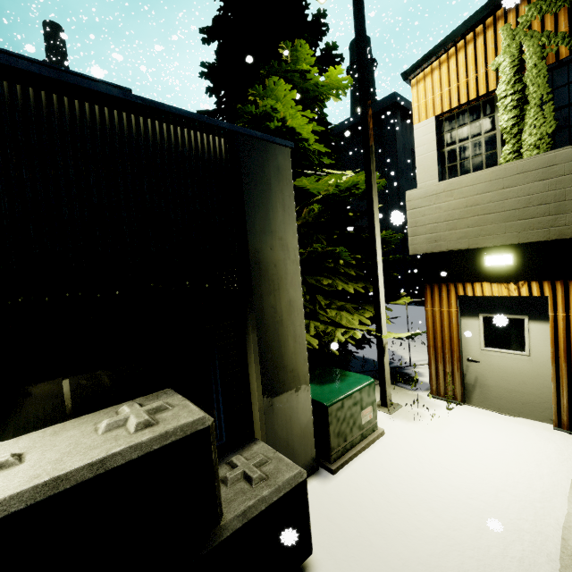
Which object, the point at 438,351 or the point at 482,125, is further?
the point at 438,351

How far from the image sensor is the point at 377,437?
5.26 metres

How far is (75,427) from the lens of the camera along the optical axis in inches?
93.0

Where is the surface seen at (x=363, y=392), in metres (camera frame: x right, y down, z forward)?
(1.39, 1.92, 5.14)

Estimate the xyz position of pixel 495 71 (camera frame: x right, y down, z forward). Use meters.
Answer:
(3.99, -4.10, 5.45)

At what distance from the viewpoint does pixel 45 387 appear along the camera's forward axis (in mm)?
2705

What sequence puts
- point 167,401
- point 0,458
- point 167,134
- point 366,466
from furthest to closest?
point 366,466
point 167,134
point 167,401
point 0,458

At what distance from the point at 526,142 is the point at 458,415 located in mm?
5393

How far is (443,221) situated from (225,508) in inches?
252

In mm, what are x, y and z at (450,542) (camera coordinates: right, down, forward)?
(1848, 2885, 3223)

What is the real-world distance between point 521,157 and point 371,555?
6642mm

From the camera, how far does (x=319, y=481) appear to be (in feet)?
14.3

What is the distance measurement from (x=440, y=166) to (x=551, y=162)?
6.42ft

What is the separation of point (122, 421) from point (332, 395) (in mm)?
3317

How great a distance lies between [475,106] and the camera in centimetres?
588

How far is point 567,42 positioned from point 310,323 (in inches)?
260

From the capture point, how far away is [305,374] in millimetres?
4441

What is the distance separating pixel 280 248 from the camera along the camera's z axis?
4.16 m

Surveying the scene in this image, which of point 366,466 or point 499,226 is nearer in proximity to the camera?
point 366,466

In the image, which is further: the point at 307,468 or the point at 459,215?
the point at 459,215

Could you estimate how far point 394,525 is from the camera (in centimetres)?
353

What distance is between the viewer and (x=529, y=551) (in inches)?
120

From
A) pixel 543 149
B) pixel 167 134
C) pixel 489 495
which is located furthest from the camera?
pixel 543 149
